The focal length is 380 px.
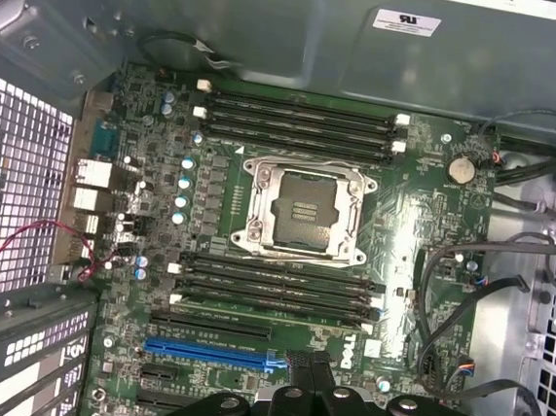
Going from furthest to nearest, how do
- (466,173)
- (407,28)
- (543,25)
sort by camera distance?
(466,173) > (407,28) > (543,25)

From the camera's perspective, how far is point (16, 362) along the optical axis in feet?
0.67

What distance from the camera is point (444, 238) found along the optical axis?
0.29 metres

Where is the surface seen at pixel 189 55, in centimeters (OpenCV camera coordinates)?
(-6.2, -10.7, 27.4)

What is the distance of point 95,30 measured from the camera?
0.722ft

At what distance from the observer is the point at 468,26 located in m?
0.18

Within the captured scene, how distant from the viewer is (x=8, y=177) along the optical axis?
0.685 feet

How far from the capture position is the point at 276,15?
208 millimetres

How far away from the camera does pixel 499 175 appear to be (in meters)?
0.31

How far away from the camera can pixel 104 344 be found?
11.39 inches

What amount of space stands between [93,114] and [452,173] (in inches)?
10.67

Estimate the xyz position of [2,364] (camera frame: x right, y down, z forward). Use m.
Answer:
(-0.140, 0.079, 0.194)

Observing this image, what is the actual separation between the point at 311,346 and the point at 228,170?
14.9 centimetres

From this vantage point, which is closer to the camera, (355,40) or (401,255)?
(355,40)

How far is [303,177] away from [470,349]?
0.20m

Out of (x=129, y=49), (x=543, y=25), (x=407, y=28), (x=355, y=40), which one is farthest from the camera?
(x=129, y=49)

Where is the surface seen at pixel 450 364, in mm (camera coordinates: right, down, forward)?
(133, 120, 285)

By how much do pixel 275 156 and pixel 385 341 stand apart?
16.5 centimetres

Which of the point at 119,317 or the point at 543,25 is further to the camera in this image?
the point at 119,317

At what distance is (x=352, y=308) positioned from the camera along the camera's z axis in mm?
287

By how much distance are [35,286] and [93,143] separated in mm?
107

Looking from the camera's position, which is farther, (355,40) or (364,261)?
(364,261)

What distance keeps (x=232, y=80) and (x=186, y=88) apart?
0.118ft
